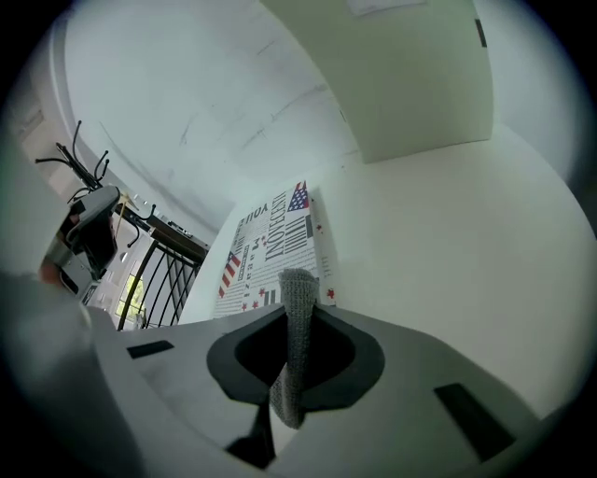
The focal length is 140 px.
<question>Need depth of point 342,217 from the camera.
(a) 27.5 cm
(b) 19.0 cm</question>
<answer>b</answer>
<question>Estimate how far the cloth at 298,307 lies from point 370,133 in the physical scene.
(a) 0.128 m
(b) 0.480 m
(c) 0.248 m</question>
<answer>c</answer>
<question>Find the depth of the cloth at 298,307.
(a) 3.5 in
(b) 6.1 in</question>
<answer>a</answer>
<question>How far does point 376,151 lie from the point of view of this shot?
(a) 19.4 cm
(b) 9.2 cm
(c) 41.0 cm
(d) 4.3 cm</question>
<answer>a</answer>
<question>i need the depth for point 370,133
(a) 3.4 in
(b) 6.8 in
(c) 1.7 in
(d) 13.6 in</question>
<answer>b</answer>
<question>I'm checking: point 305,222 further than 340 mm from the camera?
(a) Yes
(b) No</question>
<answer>b</answer>
